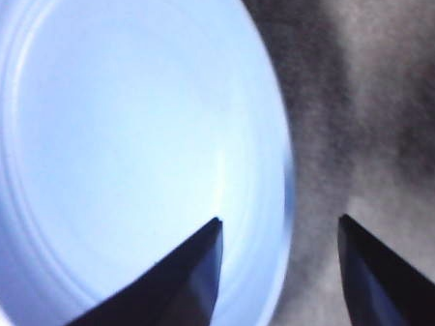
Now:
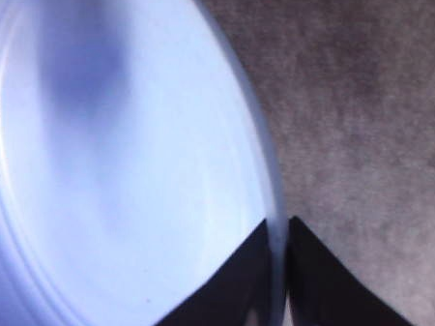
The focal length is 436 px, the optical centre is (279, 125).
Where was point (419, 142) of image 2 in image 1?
[341, 166]
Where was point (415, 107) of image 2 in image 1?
[338, 127]
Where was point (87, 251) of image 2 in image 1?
out of view
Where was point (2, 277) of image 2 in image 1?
out of view
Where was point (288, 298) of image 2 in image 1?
on the gripper
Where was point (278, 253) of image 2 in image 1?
on the gripper
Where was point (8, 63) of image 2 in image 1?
out of view
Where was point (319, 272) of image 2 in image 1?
on the gripper
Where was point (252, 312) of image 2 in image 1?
on the gripper
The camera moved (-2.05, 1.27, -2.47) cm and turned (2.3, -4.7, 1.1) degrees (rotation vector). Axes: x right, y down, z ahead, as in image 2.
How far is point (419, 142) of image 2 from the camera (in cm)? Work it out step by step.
Same point in image 1: (341, 166)
Lens distortion: small
With the camera's turn undone = (341, 166) rotated by (-2.3, 4.7, -1.1) degrees = (379, 183)
Parallax in y = 183 - 142 = 41 px
Pixels from centre = 183 - 125 = 58 px
Depth = (focal length * move down - pixels from centre * move ahead) / parallax = (436 * 1.27 - 58 * (-2.47)) / 41 = (553.72 - (-143.26)) / 41 = 696.98 / 41 = 17.0 cm
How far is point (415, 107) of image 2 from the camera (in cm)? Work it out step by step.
Same point in image 1: (338, 127)
Lens distortion: small
With the camera's turn undone = (338, 127) rotated by (-2.3, 4.7, -1.1) degrees = (375, 143)
Parallax in x = 375 - 415 = -40 px
Pixels from centre = 375 - 279 = 96 px
Depth = (focal length * move right - pixels from centre * move ahead) / parallax = (436 * (-2.05) - 96 * (-2.47)) / (-40) = (-893.8 - (-237.12)) / (-40) = -656.68 / (-40) = 16.4 cm
